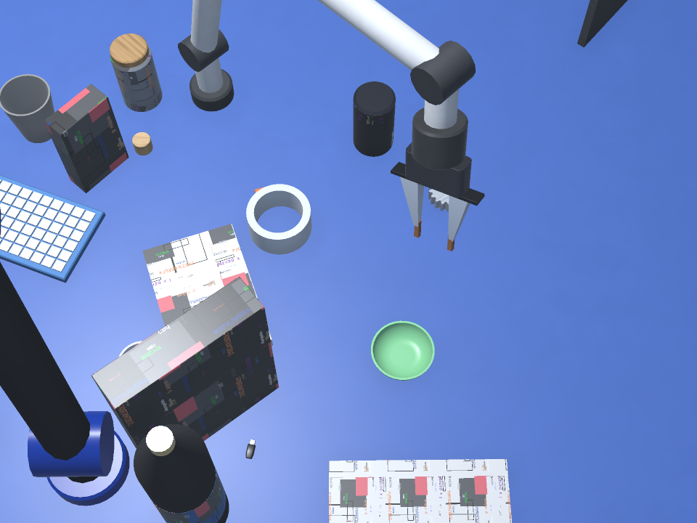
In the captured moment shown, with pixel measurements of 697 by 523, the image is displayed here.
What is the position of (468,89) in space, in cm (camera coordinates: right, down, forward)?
(20.5, -29.3, 174.8)

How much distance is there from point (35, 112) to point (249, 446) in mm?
632

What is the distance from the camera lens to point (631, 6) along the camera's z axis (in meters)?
1.833

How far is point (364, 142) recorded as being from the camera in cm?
164.8

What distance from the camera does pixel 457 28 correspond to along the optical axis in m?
1.810

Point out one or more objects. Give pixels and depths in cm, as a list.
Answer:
- bowl (402,350): 152.0 cm
- can (374,118): 158.6 cm

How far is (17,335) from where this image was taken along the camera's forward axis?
1049mm

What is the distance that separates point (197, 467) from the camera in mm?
1190

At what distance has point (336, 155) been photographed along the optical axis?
168.6 cm

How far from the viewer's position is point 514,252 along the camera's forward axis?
160.0 centimetres

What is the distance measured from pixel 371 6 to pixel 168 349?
48.3cm

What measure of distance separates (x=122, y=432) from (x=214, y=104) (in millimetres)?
571

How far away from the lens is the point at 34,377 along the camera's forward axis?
1.122m

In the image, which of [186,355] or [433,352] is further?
[433,352]

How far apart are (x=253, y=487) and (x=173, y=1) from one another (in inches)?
35.60

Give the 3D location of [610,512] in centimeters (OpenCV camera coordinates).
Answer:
(36.1, 34.6, 141.0)

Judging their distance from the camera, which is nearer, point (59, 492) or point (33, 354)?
point (33, 354)

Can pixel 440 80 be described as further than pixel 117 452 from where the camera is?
No
